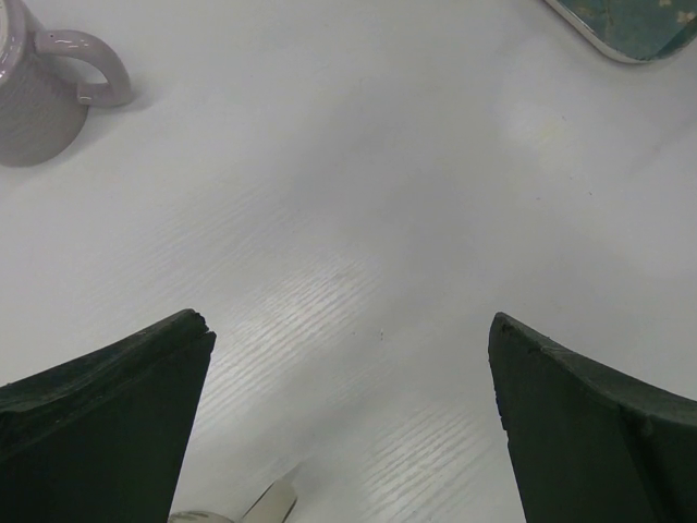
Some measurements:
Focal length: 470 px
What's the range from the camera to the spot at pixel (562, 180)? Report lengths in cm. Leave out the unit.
34.6
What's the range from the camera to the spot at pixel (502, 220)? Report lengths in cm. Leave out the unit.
33.9
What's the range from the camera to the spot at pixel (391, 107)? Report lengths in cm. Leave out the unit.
35.4
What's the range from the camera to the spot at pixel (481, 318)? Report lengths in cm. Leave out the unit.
32.6
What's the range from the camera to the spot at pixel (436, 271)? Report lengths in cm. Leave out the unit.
33.2
